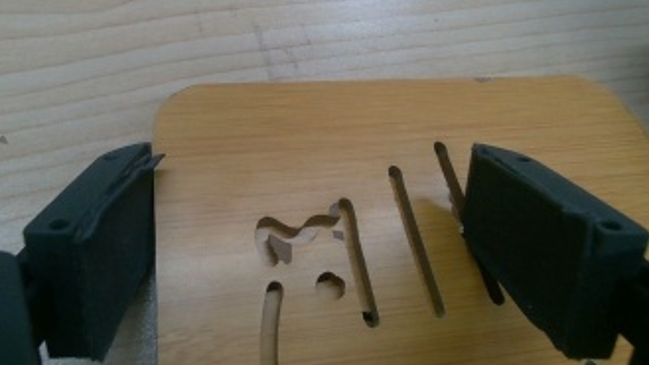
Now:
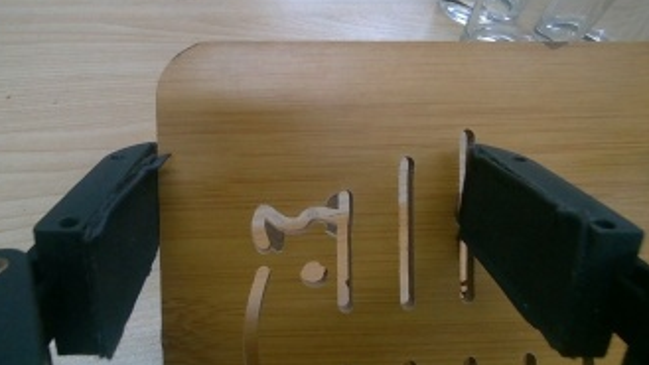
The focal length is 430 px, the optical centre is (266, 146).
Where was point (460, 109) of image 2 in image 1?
moved
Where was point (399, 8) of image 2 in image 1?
out of view
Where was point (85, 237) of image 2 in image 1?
on the gripper
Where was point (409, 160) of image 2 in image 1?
moved
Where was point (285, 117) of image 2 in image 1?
moved
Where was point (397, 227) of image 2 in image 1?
moved
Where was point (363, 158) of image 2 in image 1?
moved
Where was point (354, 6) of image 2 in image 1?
out of view
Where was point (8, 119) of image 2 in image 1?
out of view
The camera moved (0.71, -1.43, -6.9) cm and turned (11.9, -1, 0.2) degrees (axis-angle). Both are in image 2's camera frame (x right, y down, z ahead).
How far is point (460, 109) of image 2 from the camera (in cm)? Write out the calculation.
In image 1: it moved, so can't triangulate
Estimated depth: about 9.3 cm
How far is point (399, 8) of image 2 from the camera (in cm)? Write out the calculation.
In image 1: out of view, so can't triangulate
Estimated depth: about 34.4 cm
